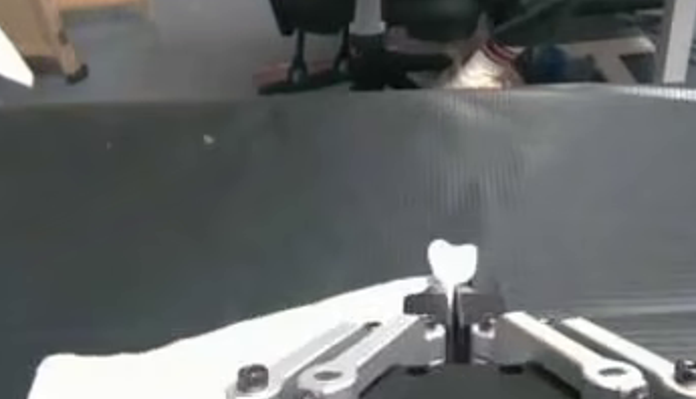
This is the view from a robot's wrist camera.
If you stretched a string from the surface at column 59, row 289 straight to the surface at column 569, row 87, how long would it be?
Looks like 24.2 cm.
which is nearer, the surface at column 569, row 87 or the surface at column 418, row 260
The surface at column 418, row 260, I think.
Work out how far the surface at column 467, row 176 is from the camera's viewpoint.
I'd estimate 27.7 cm.
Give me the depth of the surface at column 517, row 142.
Maybe 28.9 cm.
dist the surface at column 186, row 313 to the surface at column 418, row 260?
Close to 8.5 cm.
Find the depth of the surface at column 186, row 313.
Somewhere near 24.7 cm.
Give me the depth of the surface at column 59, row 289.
That's 26.7 cm.
